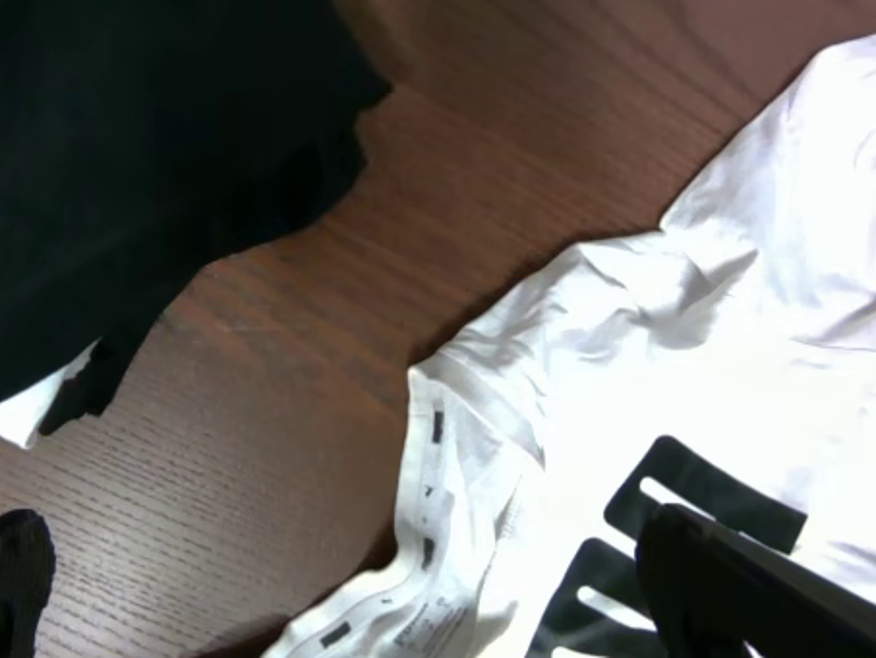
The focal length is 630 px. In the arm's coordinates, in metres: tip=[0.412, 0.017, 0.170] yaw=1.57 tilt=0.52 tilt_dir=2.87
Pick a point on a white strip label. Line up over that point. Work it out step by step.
White strip label: at (430, 477)
Where the gripper would land: (280, 411)
Offset right in the image ~ 0.067 m
Offset up in the image ~ -0.028 m
Image right, in the arm's axes = (cos(yaw), sin(yaw)) = (cos(1.57), sin(1.57)) = (0.001, 1.000)
Image up, in the arm's axes = (-sin(yaw), cos(yaw)) = (-1.000, 0.001)
Move = offset right * image right + offset up * image up = 0.067 * (0.001, 1.000) + (-0.028) * (-1.000, 0.001) = (0.028, 0.067) m
New position = tip + move = (0.412, 0.017) + (0.028, 0.067) = (0.440, 0.084) m
Length of the move = sqrt(0.028**2 + 0.067**2) = 0.073 m
Already lined up (within 0.02 m)? 0.073 >= 0.02, so no
